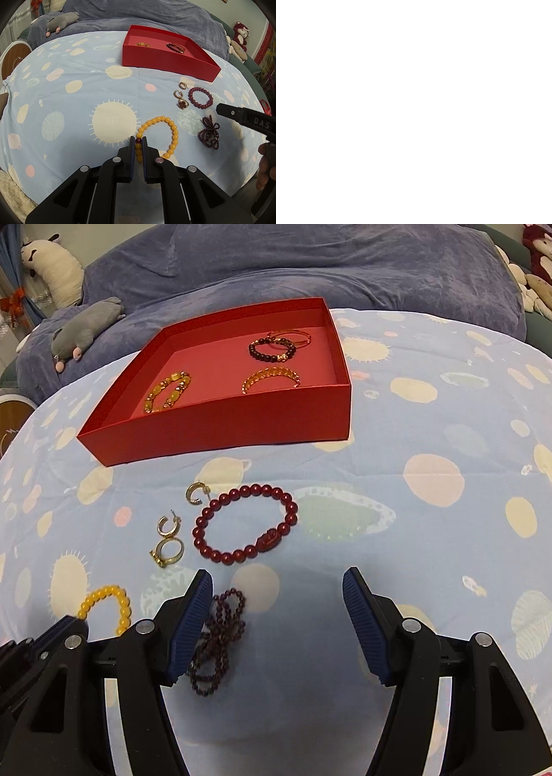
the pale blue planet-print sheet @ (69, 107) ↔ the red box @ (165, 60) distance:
196 mm.
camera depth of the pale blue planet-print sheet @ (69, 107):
139 mm.
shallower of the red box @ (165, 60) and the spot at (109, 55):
The red box @ (165, 60).
